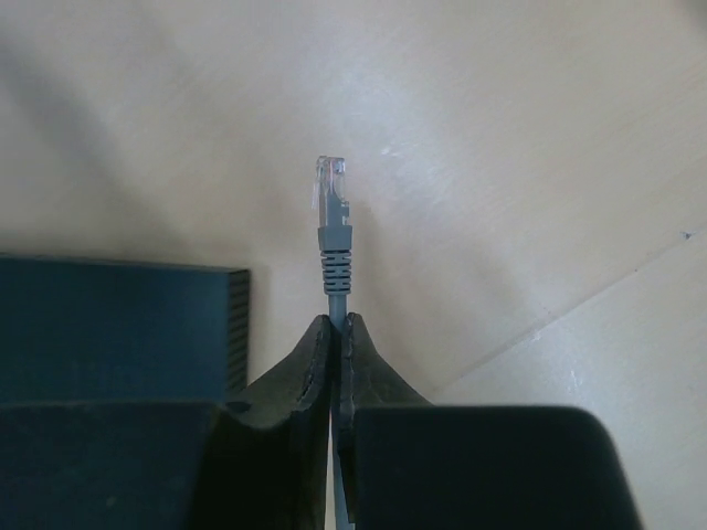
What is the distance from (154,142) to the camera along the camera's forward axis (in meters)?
0.21

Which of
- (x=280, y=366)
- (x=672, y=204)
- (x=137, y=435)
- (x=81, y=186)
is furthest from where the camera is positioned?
(x=81, y=186)

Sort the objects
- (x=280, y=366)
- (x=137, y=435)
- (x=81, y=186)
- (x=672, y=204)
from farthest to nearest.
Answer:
(x=81, y=186), (x=672, y=204), (x=280, y=366), (x=137, y=435)

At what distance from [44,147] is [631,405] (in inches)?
11.61

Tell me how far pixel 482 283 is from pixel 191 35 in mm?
174

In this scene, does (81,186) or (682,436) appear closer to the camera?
(682,436)

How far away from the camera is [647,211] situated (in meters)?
0.17

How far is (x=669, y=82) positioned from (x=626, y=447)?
0.15 m

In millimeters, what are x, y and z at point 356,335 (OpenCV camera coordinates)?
(0, 19, 122)

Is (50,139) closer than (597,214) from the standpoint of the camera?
No

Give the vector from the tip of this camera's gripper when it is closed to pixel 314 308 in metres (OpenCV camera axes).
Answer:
(-0.013, -0.001, 0.047)

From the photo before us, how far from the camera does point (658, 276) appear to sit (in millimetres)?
172

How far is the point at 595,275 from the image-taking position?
0.18 m

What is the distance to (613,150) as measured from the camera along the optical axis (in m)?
0.17

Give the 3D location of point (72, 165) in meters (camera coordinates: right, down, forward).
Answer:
(-0.140, -0.051, 0.214)

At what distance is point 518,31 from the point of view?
17.7cm

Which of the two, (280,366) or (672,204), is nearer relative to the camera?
(280,366)

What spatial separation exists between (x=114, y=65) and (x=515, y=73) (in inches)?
7.29

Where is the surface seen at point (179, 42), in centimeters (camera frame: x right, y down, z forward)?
(-8.2, -10.5, 20.2)

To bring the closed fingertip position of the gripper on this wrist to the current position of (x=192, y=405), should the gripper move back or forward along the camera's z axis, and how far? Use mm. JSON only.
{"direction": "back", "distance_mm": 114}

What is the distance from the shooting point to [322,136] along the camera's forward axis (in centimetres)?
19.3

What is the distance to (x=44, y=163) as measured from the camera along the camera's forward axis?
0.710ft

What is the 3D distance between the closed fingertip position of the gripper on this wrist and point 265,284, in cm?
6.3

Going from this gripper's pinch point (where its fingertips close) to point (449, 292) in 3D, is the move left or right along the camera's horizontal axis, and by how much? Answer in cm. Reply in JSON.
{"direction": "right", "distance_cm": 4.5}

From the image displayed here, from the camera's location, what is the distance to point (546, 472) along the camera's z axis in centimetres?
3.1

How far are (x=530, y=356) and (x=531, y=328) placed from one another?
12mm

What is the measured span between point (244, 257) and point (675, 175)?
0.18 metres
